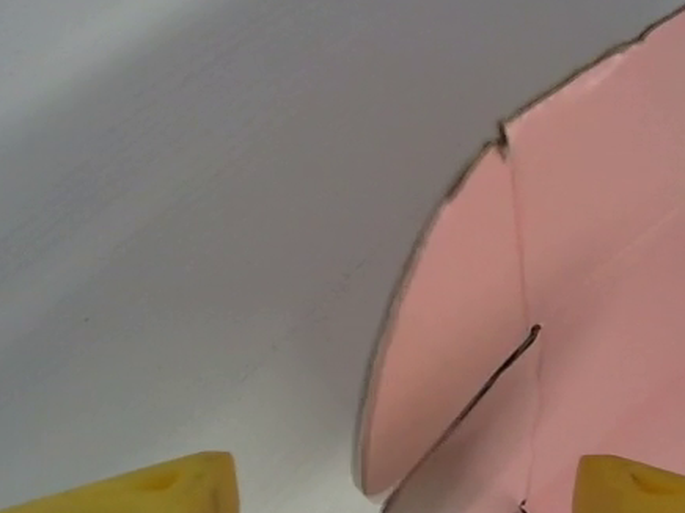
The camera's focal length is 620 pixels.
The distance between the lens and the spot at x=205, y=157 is 23 centimeters.
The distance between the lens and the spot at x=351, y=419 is 21 centimeters.
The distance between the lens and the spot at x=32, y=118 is 23 centimeters.
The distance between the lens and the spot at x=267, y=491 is 20 centimeters.
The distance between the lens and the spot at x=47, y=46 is 24 centimeters.
